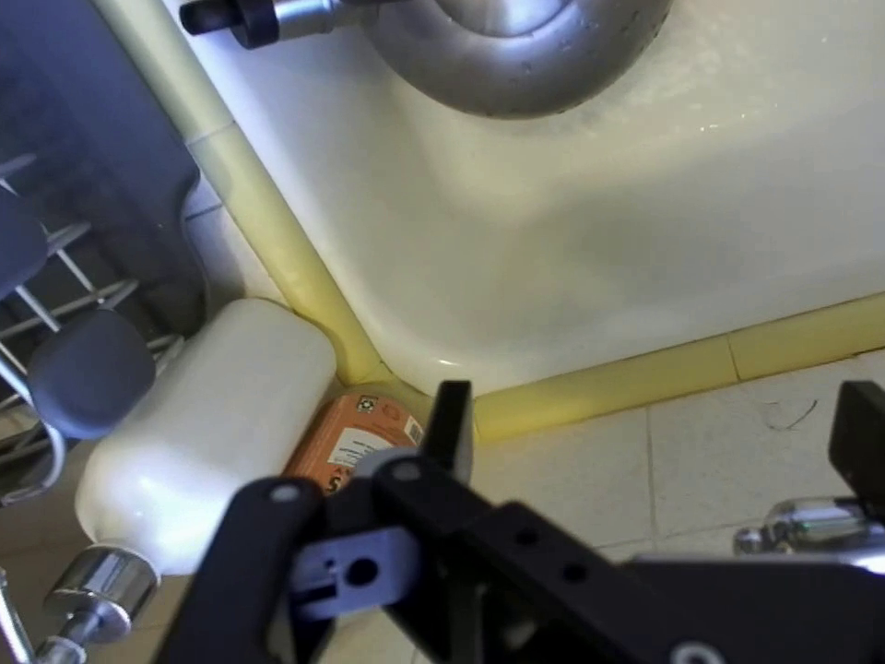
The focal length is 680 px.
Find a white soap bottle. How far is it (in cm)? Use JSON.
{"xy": [206, 423], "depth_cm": 28.3}
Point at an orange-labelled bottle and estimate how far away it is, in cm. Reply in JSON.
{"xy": [357, 438], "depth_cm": 34.1}
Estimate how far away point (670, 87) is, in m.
0.45
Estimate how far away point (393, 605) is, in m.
0.12
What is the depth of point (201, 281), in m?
0.33
